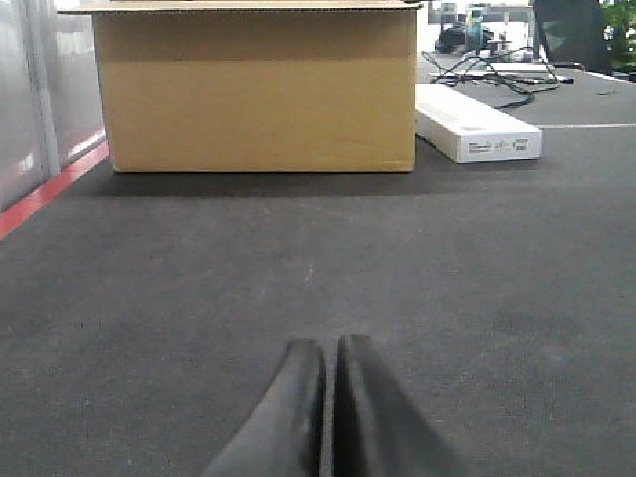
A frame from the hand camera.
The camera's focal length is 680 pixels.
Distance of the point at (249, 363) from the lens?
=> Around 0.503 metres.
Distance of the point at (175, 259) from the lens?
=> Around 0.701 metres.
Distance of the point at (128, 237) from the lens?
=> Around 0.764 metres.
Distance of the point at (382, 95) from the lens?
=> Around 0.966 metres.
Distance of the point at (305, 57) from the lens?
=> Around 0.946 metres.
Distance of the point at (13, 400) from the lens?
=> Around 0.465 metres.
